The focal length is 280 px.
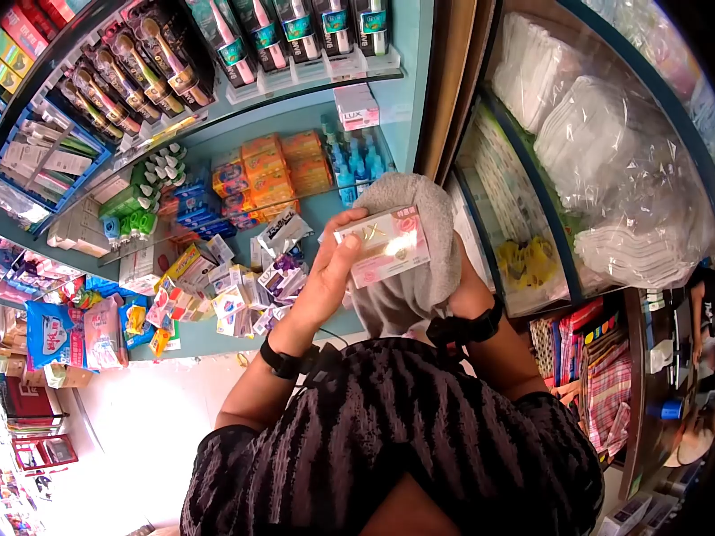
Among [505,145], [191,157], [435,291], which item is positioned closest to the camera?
[435,291]

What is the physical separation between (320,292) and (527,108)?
395 mm

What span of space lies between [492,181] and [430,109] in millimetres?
225

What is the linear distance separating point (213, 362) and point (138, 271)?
2.916 ft

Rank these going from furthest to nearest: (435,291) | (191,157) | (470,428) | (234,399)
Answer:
(191,157) → (234,399) → (435,291) → (470,428)

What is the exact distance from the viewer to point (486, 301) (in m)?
0.313

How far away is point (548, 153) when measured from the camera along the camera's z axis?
300 millimetres

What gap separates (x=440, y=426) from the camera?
20.2 cm

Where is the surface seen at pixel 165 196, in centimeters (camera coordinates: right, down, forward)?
(-63.6, -24.6, 73.5)

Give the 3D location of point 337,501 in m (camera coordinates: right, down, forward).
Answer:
(-0.011, 0.177, 0.152)

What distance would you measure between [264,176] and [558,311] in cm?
121.9

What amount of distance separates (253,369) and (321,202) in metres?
0.676

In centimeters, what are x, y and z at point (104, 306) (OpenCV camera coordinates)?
(-108.9, 16.3, 80.2)

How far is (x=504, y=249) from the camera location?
497mm

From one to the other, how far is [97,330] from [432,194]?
1313 millimetres

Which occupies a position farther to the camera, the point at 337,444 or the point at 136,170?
the point at 136,170

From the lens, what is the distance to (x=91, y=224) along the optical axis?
0.522 meters

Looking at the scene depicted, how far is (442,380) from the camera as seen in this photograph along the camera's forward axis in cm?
24.1

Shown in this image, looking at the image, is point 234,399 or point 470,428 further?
point 234,399

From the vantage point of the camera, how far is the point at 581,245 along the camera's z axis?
263mm

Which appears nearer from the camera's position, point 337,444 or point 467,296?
point 337,444

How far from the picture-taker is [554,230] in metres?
0.309

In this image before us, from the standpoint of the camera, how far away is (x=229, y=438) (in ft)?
0.821
